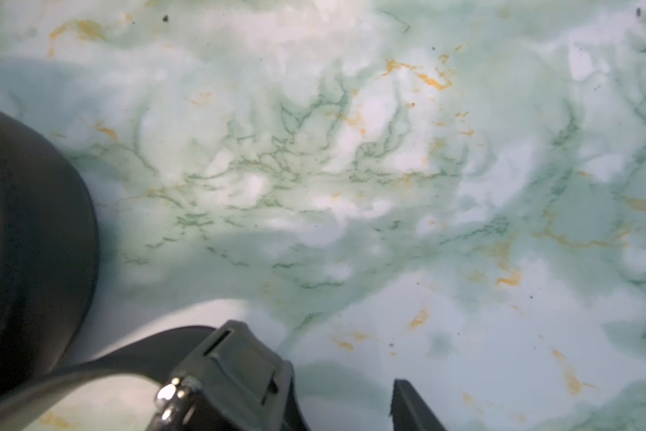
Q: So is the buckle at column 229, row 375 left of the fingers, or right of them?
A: Left
